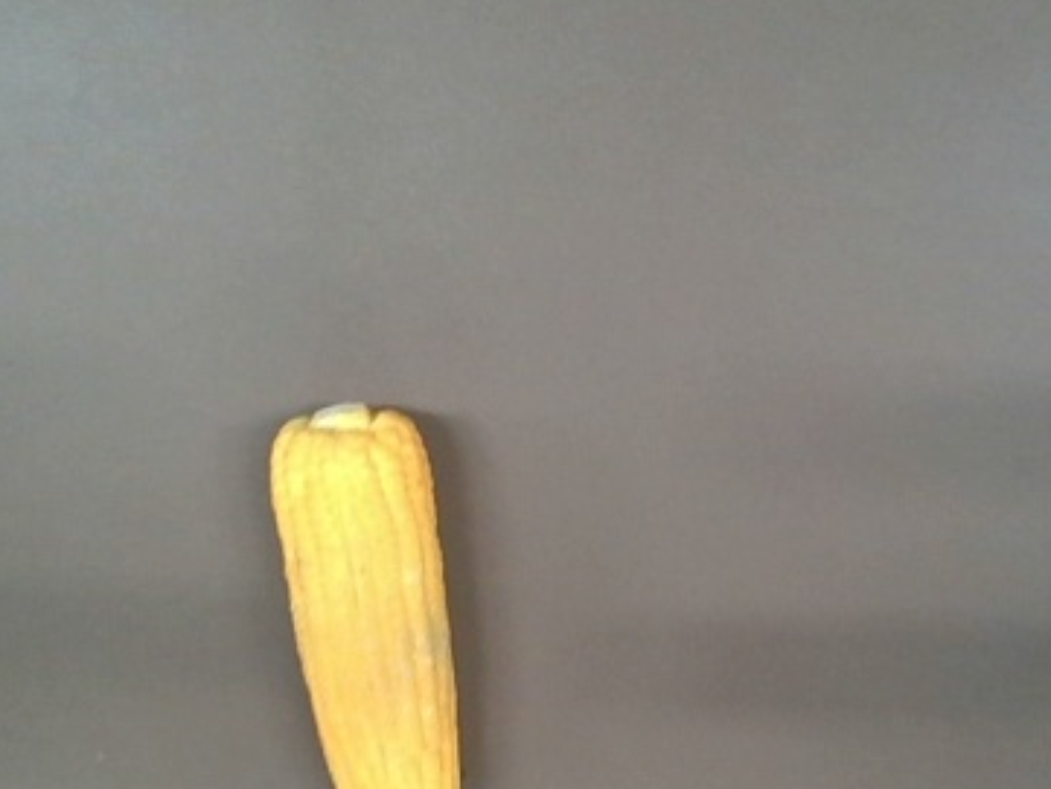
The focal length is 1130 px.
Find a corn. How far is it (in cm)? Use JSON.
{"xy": [353, 490], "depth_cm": 34.5}
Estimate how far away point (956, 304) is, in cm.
37.6
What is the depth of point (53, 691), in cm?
40.7
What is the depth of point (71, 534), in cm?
39.3
